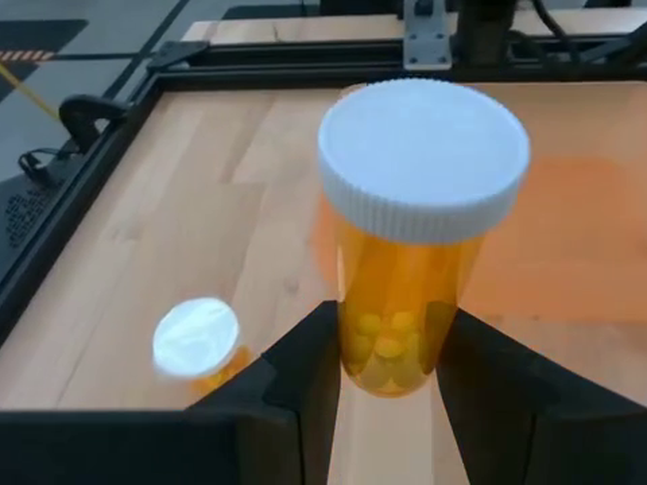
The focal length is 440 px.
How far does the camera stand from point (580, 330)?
272 mm

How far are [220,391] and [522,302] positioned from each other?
245 mm

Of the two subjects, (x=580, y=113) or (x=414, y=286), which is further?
(x=580, y=113)

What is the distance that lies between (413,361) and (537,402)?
27 mm

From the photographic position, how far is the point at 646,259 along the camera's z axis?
0.30m

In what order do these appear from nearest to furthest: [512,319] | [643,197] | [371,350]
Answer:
[371,350] < [512,319] < [643,197]

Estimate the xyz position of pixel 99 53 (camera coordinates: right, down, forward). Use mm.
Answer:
(-1206, -1021, 2418)

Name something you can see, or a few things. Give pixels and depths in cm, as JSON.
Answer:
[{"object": "white-capped amber medicine bottle", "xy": [415, 243], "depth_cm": 4.9}]

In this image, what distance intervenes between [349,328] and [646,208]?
1.142 ft

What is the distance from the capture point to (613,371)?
0.25 meters

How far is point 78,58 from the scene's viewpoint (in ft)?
7.90

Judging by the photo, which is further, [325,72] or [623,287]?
[325,72]

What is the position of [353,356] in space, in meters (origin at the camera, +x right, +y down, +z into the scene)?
(0.006, 0.023, 0.088)

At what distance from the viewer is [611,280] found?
0.23 metres

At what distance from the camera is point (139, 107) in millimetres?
473

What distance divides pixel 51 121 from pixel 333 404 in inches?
94.39

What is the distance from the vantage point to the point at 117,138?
1.447 ft

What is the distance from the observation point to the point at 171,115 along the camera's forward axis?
0.48 metres
